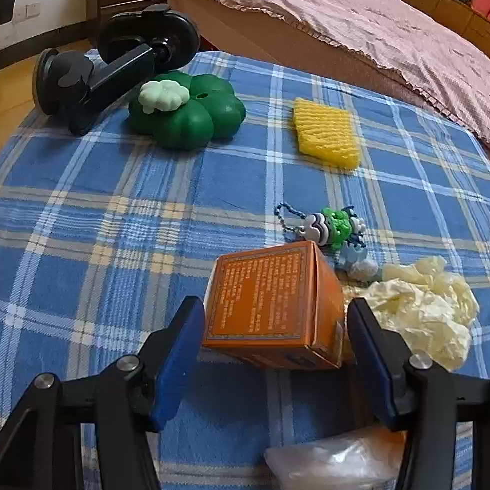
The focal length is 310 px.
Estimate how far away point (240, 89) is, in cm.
29.1
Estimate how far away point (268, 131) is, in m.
0.26
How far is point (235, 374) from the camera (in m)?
0.14
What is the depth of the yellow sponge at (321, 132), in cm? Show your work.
Actual size: about 5.6 cm
Edges: (295, 125), (357, 142)
Size in the image = sqrt((357 - 295)^2 + (142 - 125)^2) = 64 px
Depth = focal length * actual size / size in the image = 310 * 5.6 / 64 = 27.1 cm
